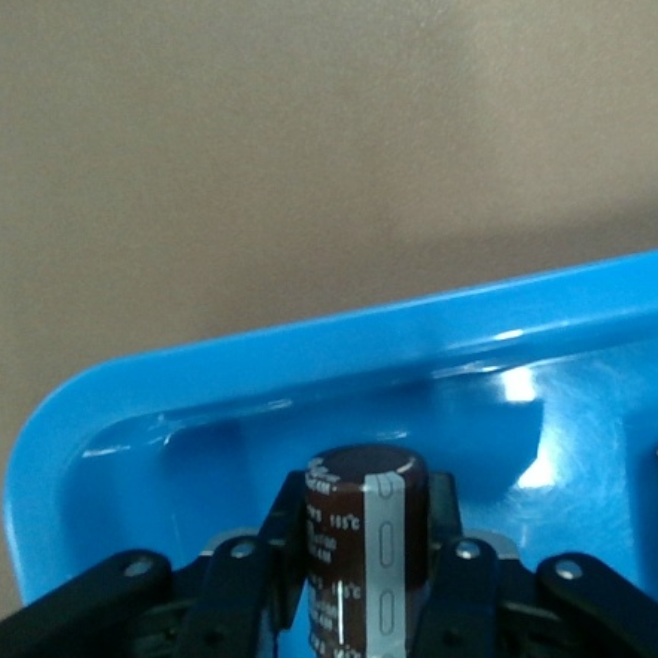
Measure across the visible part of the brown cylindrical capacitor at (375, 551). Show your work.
True size ≈ 2.6 cm
Endpoints: (308, 551), (426, 551)
Size in pixels = 426 - 308 = 118 px
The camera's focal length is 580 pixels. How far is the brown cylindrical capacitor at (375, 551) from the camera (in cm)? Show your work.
Distance = focal length × true size / size in pixels = 580 × 2.6 / 118 = 12.8 cm
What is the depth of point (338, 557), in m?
0.125
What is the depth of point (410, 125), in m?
0.153
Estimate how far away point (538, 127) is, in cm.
15.3
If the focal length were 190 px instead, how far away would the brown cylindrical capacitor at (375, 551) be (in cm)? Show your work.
Distance = focal length × true size / size in pixels = 190 × 2.6 / 118 = 4.2 cm
